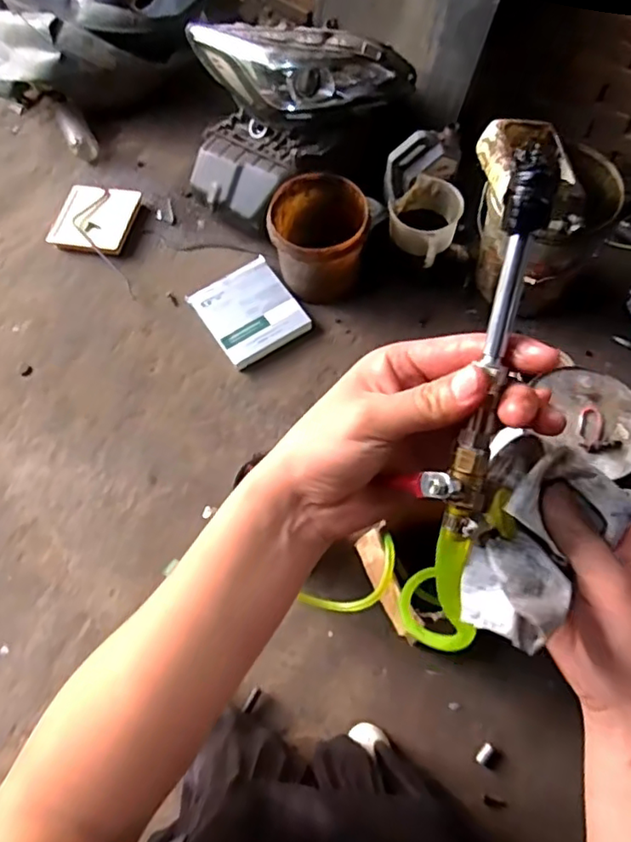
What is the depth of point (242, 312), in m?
1.70
